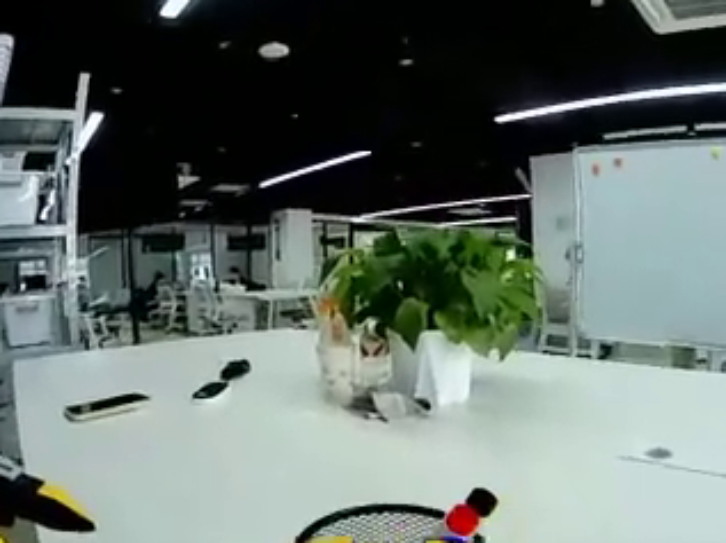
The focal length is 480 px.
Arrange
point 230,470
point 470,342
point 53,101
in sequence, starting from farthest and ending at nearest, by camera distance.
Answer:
1. point 53,101
2. point 470,342
3. point 230,470

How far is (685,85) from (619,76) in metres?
0.598

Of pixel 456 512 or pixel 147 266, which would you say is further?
pixel 147 266

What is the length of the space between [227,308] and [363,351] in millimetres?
5297

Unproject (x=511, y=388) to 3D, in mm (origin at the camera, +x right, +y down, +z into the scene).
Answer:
(289, 222, 884)

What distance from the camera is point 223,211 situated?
19.398 ft

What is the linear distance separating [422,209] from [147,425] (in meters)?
5.460

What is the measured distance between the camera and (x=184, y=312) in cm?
579.4

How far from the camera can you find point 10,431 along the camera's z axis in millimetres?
2138

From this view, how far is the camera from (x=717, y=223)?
1065 mm

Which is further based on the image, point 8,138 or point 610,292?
point 8,138

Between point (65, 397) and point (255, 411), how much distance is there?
44.0 centimetres

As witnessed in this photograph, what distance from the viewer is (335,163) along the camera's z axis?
5.742 meters

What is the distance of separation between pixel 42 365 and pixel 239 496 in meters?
1.126

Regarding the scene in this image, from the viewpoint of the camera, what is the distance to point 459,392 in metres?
0.809

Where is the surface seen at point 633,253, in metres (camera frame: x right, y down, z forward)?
(0.793, -0.072, 1.267)

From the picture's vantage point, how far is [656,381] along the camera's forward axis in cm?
84.4

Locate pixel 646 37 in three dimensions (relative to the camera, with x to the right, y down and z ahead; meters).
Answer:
(1.985, -1.731, 2.716)

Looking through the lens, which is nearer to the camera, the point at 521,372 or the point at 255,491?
the point at 255,491

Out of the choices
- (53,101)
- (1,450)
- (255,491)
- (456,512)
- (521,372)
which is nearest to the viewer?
(456,512)

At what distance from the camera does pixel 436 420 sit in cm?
70.9

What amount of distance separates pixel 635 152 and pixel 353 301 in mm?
1014

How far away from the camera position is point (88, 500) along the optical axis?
1.351ft
